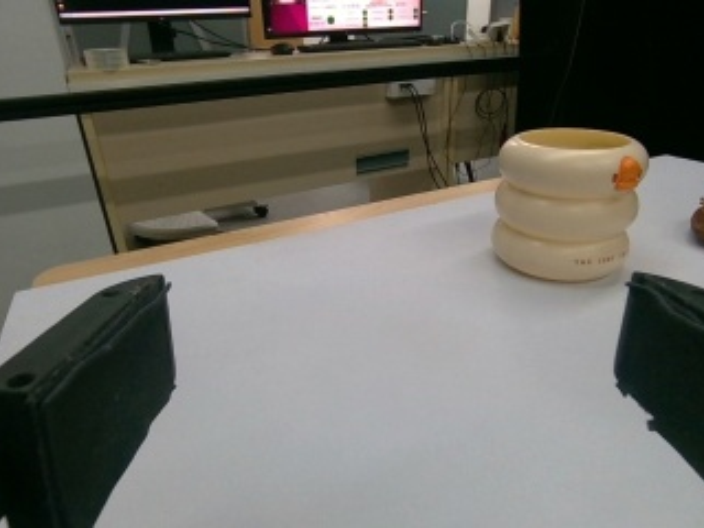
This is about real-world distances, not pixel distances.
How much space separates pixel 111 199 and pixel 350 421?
133.3 cm

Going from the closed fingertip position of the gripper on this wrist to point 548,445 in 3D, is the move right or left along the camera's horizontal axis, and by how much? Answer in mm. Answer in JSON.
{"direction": "right", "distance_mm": 85}

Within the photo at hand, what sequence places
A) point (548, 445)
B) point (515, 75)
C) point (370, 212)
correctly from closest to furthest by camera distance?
1. point (548, 445)
2. point (370, 212)
3. point (515, 75)

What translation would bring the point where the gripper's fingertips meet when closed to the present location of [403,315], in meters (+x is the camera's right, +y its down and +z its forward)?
(0.028, 0.028, 0.218)

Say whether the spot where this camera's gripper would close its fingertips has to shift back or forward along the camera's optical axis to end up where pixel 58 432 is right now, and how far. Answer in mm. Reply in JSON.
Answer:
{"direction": "back", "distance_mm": 55}

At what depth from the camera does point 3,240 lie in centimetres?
123.4

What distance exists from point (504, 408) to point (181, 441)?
0.164 m

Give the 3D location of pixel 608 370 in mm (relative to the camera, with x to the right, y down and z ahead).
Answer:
(144, 60, 270)

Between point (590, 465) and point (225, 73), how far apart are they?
4.415ft

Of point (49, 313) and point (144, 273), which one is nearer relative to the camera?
point (49, 313)

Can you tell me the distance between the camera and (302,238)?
0.466 meters

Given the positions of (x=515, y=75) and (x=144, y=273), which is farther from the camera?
(x=515, y=75)

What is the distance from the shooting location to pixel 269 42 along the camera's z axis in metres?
1.703

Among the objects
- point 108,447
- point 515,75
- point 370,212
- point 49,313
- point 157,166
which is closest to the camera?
point 108,447

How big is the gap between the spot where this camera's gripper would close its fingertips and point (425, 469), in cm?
13.3

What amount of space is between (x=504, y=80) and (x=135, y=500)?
183.3 cm

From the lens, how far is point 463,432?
0.765 ft

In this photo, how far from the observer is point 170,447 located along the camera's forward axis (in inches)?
8.98

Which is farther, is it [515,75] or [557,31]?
[515,75]

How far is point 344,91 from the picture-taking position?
4.961 feet

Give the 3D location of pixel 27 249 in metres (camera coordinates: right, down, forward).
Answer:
(-0.880, -0.039, 1.268)

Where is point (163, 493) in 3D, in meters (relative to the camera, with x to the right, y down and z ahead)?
(-0.082, 0.100, 0.205)

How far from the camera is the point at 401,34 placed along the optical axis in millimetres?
1827

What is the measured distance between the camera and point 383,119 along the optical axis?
5.299 feet

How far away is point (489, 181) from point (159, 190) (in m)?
1.064

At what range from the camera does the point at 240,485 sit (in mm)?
208

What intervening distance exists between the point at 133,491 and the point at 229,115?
4.359 feet
